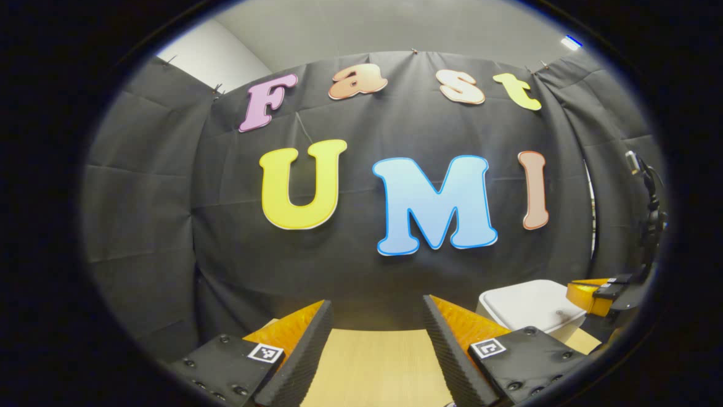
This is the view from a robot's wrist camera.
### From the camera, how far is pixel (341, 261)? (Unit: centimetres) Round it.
Approximately 60 centimetres

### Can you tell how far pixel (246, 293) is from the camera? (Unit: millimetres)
Approximately 640 millimetres

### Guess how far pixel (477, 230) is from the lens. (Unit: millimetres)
Approximately 529 millimetres

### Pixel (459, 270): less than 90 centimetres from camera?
Yes

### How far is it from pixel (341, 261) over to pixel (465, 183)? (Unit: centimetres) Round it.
Approximately 48 centimetres

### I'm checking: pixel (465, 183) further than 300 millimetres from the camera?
Yes

